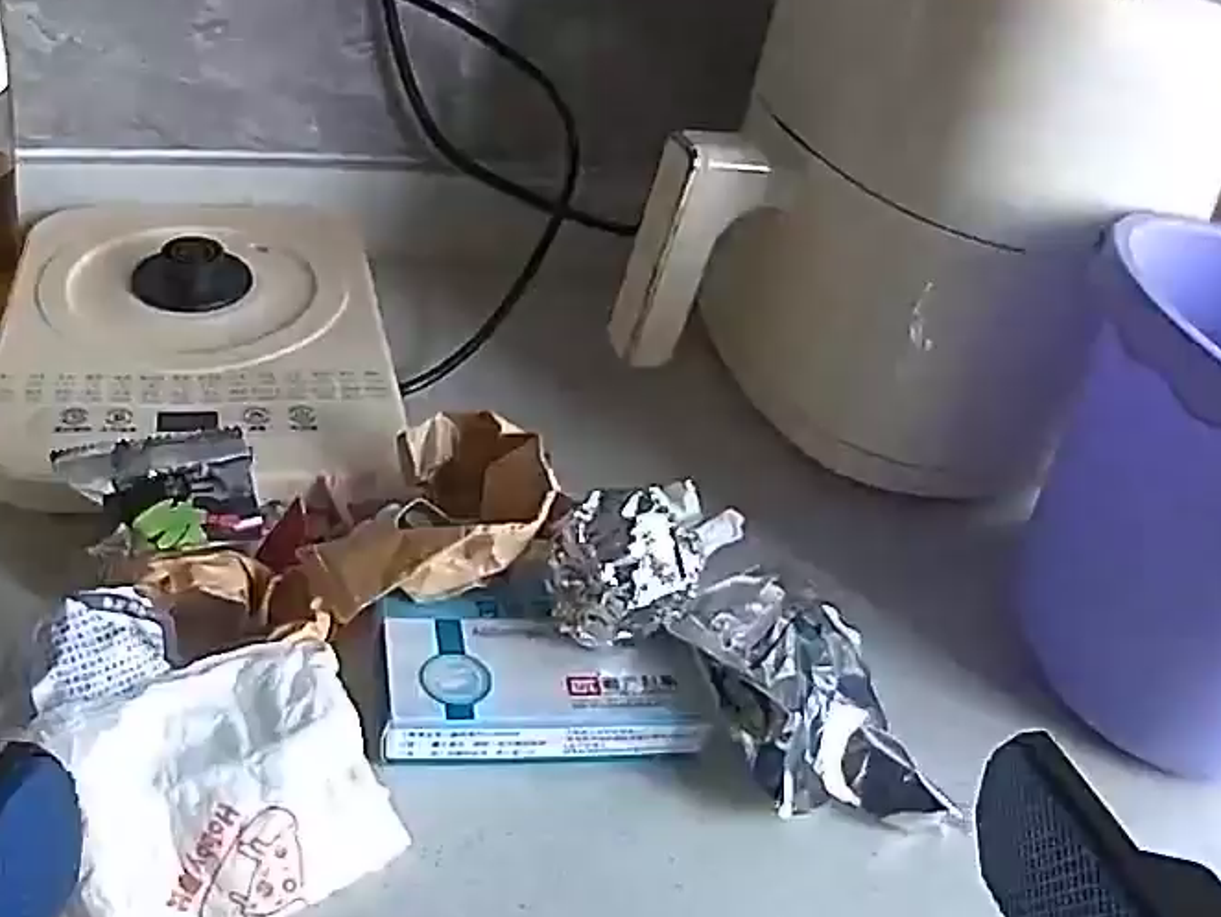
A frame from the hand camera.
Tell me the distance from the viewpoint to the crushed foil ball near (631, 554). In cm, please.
That's 35.1 cm.

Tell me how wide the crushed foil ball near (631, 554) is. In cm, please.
That'd be about 6.5 cm.

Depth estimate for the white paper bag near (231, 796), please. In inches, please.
The depth is 11.2 in.

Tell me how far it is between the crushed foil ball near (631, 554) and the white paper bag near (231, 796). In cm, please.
My estimate is 14.2 cm.

